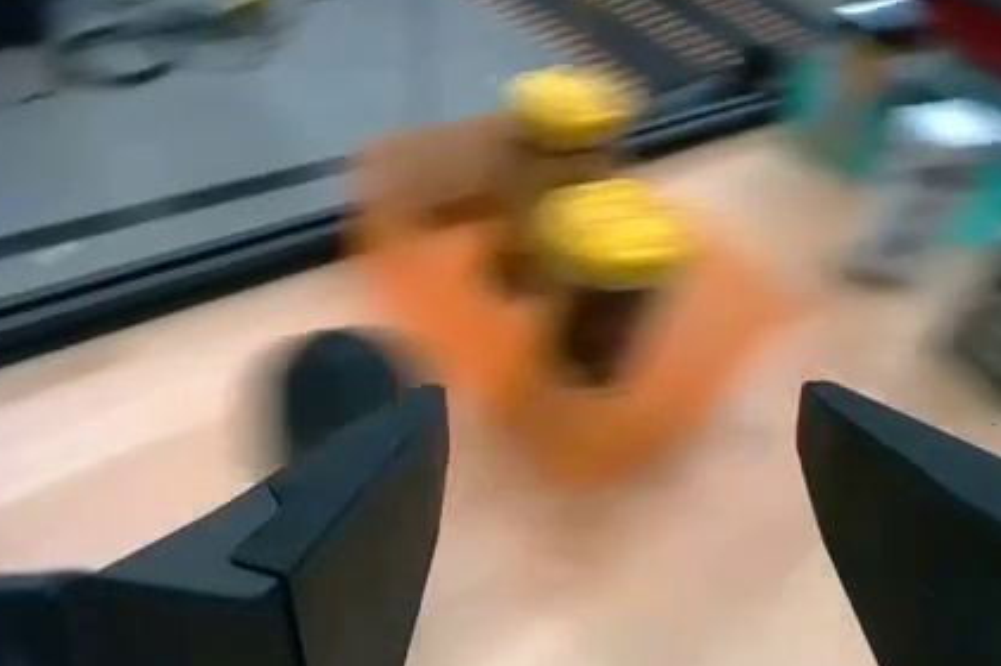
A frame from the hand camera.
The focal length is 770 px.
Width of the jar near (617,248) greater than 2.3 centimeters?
Yep.

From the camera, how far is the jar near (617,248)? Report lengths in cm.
27.1 centimeters.

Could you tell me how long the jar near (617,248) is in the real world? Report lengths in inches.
2.5 inches.

